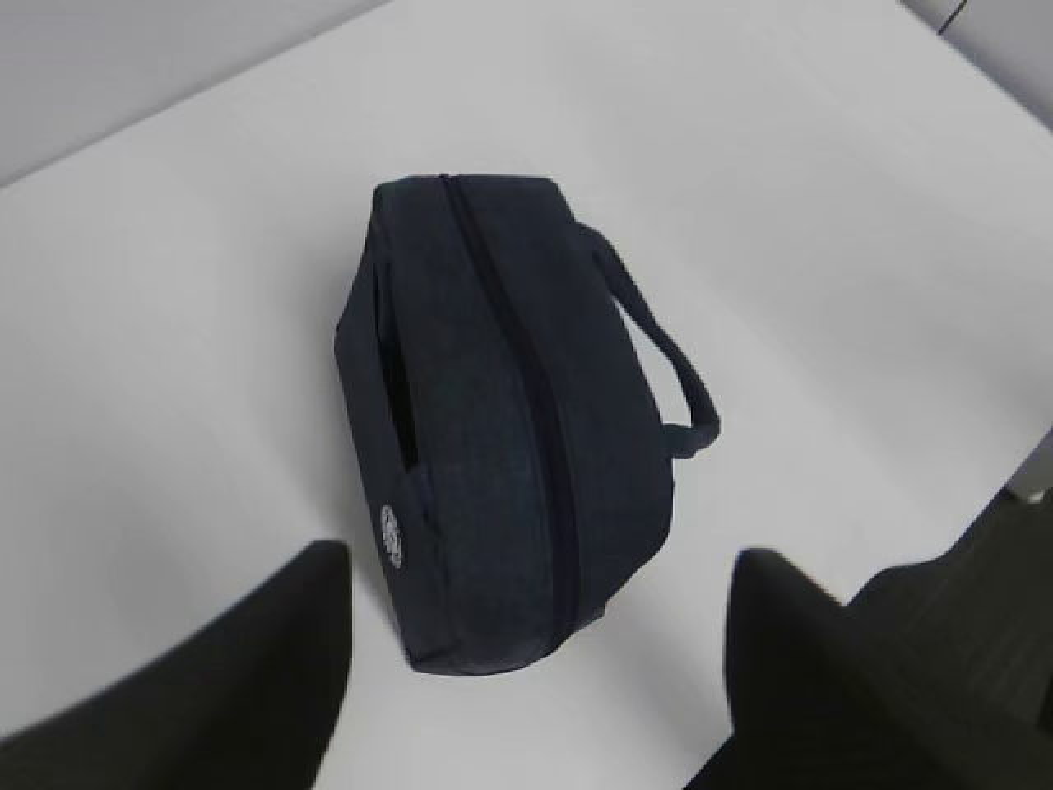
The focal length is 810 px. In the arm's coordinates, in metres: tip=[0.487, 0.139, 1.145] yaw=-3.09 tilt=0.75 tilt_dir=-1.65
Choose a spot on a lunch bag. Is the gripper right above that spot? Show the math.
Lunch bag: pixel (494, 428)
Where the gripper would land: (470, 658)
Gap right in the image ≈ 0.005 m
Gap up in the image ≈ 0.082 m
Image right, in the arm's axes = (cos(yaw), sin(yaw)) = (cos(-3.09), sin(-3.09)) = (-0.999, -0.052)
Image up, in the arm's axes = (-sin(yaw), cos(yaw)) = (0.052, -0.999)
Move = gap right × image right + gap up × image up = 0.005 × (-0.999, -0.052) + 0.082 × (0.052, -0.999) = (-0.001, -0.082) m
New position = tip + move = (0.487, 0.139) + (-0.001, -0.082) = (0.486, 0.057) m
Length of the move = √((-0.001)² + (-0.082)²) = 0.082 m
Lined up (within 0.02 m)? 0.082 ≥ 0.02, so no
